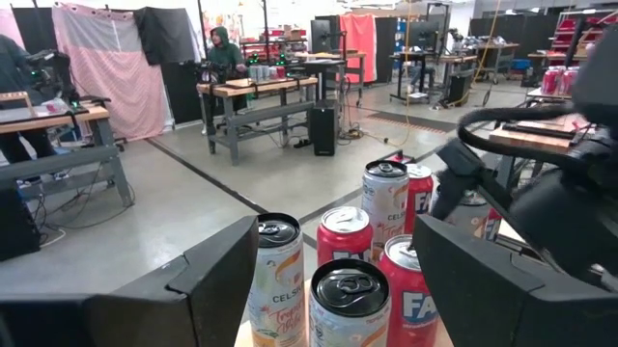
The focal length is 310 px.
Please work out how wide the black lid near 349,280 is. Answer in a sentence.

The black lid near 349,280 has a width of 0.052 m.

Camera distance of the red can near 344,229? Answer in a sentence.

From the viewpoint of this photo, the red can near 344,229 is 0.336 m away.

